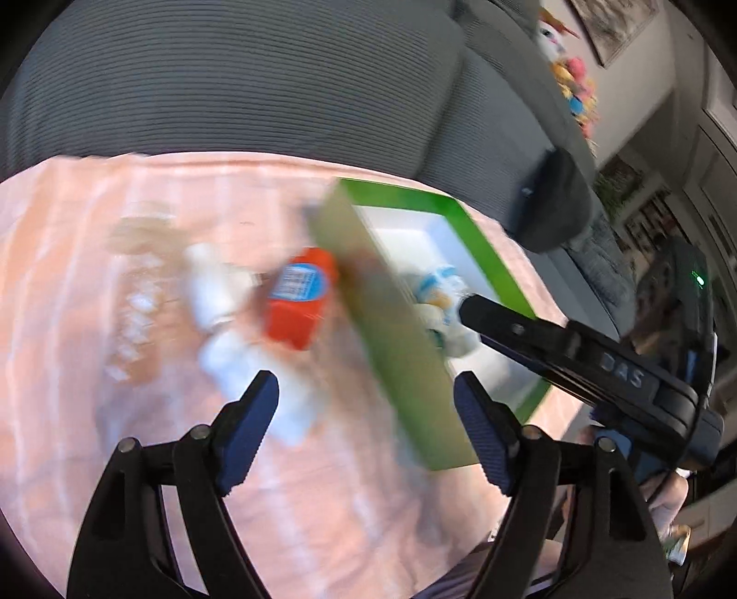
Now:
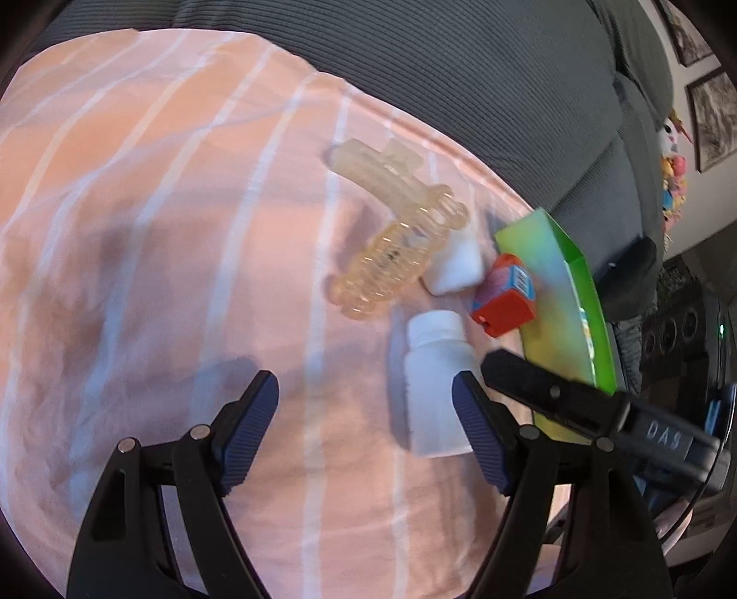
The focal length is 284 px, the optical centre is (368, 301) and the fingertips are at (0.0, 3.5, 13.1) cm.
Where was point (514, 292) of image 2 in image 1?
[276, 302]
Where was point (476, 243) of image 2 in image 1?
[225, 266]
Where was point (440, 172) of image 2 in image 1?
[229, 194]
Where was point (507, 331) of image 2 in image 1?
[307, 341]
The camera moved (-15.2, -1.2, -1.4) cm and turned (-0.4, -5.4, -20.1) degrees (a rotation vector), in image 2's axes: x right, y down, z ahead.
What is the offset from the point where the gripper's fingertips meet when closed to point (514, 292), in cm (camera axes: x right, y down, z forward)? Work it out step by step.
Match in image 1: (276, 302)
Lens distortion: too large to triangulate
Estimated depth ≈ 19.7 cm
Right of the camera ≈ 11.2 cm
Down from the camera ≈ -0.7 cm
Offset = (right, down, depth) - fingertips = (11.2, -0.7, 19.7) - (0.0, 3.5, 13.1) = (11.2, -4.2, 6.6) cm
Would closing now pinch that exact spot? no
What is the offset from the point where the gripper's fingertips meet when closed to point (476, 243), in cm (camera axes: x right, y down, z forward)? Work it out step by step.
Match in image 1: (225, 266)
Lens distortion: too large to triangulate
Estimated depth ≈ 19.4 cm
Right of the camera ≈ 7.9 cm
Down from the camera ≈ -4.3 cm
Offset = (right, down, depth) - fingertips = (7.9, -4.3, 19.4) - (0.0, 3.5, 13.1) = (7.9, -7.8, 6.3) cm
Would closing now pinch that exact spot? no
